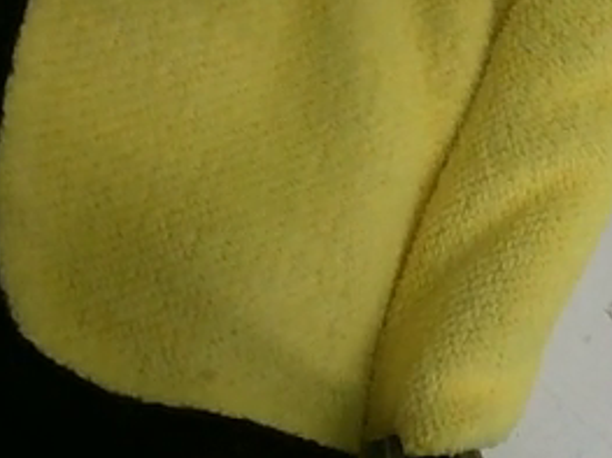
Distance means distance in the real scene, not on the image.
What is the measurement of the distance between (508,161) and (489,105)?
0.033 feet

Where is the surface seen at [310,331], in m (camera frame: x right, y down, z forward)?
(0.001, 0.017, 0.150)

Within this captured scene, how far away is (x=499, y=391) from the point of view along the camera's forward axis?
149mm

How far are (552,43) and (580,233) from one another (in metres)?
0.033

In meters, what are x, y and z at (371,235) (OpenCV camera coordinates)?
(0.011, 0.001, 0.151)

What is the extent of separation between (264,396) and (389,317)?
0.025 meters

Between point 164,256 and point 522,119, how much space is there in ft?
0.207

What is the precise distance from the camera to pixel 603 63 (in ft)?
0.519

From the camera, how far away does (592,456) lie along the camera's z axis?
0.609 feet

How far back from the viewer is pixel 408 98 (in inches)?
6.00

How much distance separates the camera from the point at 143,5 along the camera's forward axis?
143mm

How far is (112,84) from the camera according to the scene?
14.2cm

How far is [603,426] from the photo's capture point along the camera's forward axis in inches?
7.36

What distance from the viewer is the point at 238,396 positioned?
0.148 m

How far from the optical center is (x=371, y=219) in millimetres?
151

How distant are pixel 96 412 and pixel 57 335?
0.042 feet

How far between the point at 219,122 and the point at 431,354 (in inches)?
1.92

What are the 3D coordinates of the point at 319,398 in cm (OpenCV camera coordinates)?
(0.2, 2.8, 15.2)
